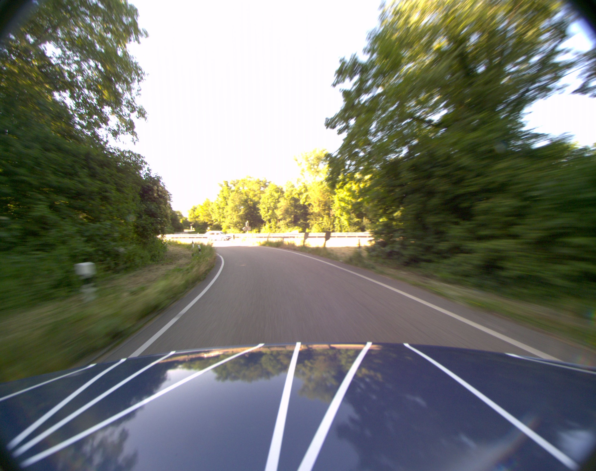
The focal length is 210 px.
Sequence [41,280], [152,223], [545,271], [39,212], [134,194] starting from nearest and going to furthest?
[545,271]
[41,280]
[39,212]
[134,194]
[152,223]

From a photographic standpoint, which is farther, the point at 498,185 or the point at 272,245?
the point at 272,245

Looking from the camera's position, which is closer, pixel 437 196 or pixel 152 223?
pixel 437 196

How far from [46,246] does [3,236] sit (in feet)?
3.91

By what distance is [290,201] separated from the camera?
70.2 meters

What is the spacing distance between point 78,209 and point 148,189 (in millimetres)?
6953

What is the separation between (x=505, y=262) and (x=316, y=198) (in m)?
58.1

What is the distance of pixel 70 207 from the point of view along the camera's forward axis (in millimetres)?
8167

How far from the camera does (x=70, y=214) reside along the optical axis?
8128mm

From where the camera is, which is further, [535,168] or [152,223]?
[152,223]

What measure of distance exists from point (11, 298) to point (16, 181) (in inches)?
174

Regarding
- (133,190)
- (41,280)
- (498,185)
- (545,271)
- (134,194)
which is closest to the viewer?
(545,271)

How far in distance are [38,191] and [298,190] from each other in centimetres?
6384

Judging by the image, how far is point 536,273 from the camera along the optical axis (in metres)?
4.30

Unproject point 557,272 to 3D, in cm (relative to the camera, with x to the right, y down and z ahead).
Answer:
(520, 69, 421)

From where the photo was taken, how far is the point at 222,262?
13.4 m

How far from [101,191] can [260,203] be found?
69.9 meters

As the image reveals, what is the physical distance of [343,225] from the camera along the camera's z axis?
58944 mm

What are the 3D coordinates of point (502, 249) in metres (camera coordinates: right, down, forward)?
(4.83, 0.28, 4.96)

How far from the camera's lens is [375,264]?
11.6m

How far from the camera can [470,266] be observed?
520 cm

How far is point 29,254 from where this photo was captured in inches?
251

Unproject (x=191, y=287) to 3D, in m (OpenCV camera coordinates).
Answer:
(-3.60, 1.65, 7.02)
